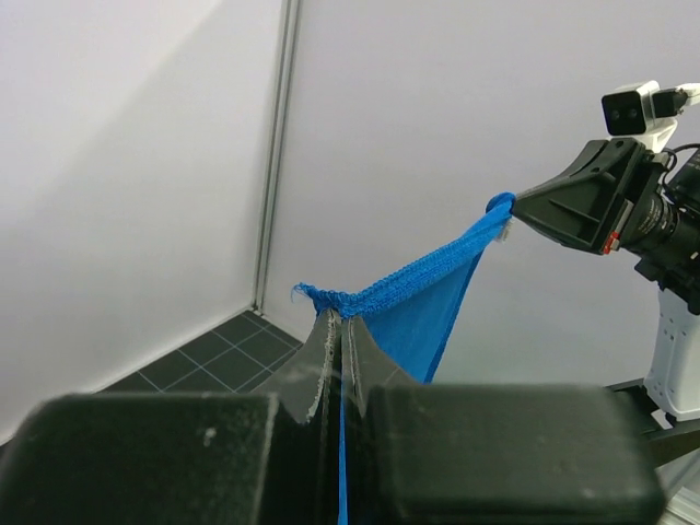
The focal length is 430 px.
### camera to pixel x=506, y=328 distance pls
about 35.0 inches

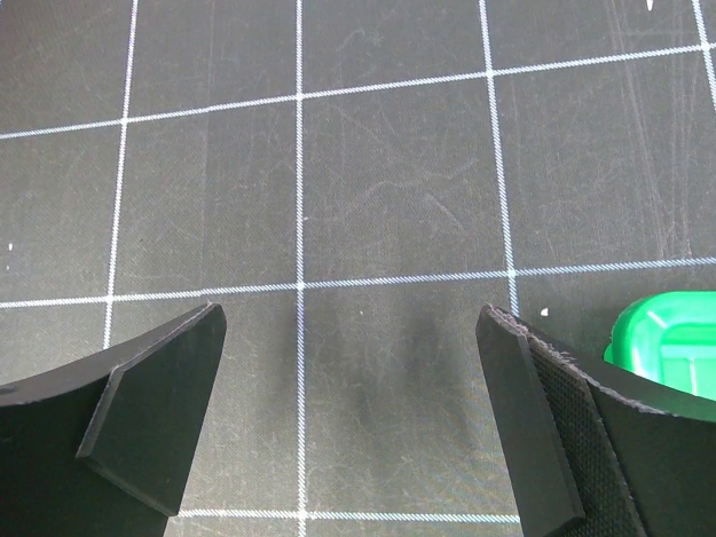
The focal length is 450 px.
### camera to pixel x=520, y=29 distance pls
about 9.4 inches

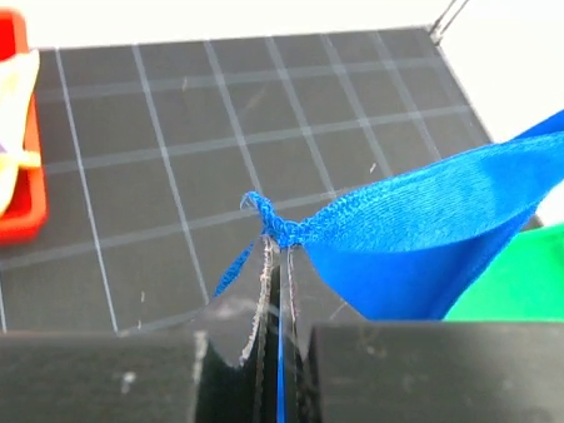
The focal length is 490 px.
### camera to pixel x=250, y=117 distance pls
about 28.2 inches

